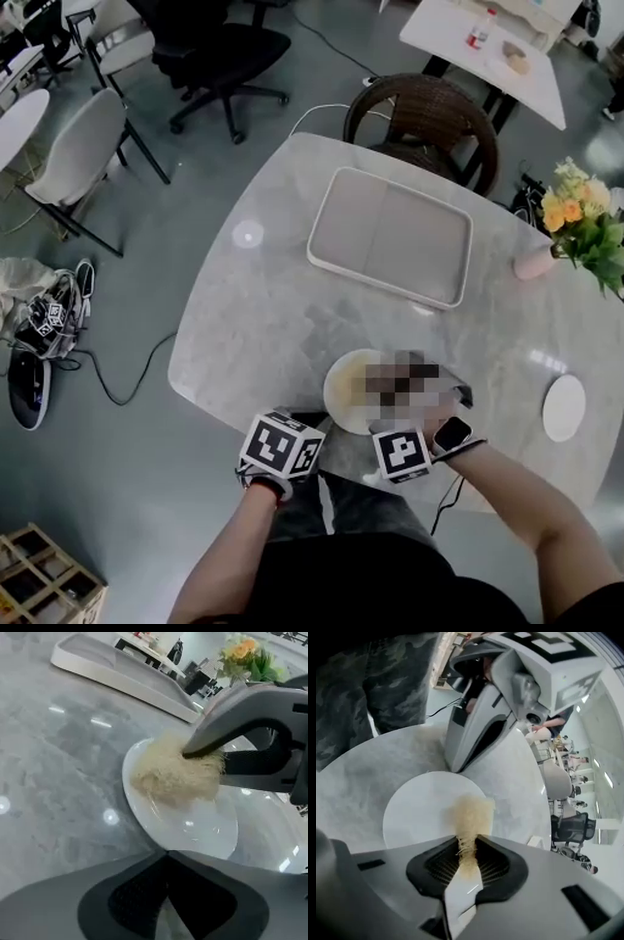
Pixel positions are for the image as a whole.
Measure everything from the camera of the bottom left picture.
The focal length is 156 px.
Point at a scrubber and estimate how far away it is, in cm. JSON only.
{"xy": [171, 776], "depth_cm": 12.4}
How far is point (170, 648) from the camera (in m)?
2.611
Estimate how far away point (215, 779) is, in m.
0.128
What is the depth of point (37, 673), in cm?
15.0
